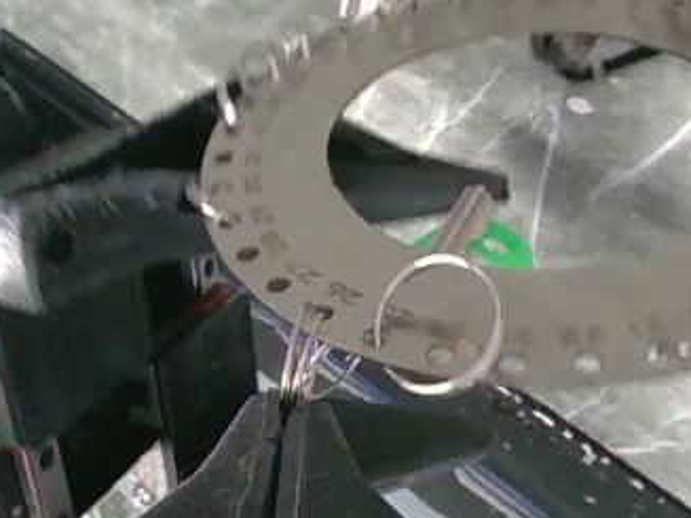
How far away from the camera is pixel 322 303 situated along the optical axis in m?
0.162

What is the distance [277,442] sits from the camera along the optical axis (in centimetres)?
11.7

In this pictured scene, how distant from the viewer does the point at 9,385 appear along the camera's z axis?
192 mm

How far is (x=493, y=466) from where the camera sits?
0.416 meters

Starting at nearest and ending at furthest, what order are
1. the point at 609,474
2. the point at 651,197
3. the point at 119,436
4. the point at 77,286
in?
the point at 77,286
the point at 119,436
the point at 651,197
the point at 609,474

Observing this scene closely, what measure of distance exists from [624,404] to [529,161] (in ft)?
0.328

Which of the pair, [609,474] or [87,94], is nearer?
[609,474]

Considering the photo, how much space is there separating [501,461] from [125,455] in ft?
0.678

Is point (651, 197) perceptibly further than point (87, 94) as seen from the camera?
No

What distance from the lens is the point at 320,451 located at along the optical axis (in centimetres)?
11.1

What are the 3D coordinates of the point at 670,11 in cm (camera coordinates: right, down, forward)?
(7.5, -5.7, 21.5)

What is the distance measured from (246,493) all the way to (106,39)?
0.388 meters

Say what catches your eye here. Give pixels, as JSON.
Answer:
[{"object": "keyring", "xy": [603, 218]}]

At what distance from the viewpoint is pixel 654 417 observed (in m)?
0.328

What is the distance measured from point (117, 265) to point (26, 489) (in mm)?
64

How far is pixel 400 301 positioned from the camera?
0.162 metres

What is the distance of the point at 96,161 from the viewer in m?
0.196

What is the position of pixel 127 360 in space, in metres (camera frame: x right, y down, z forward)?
(-0.054, 0.025, 0.226)
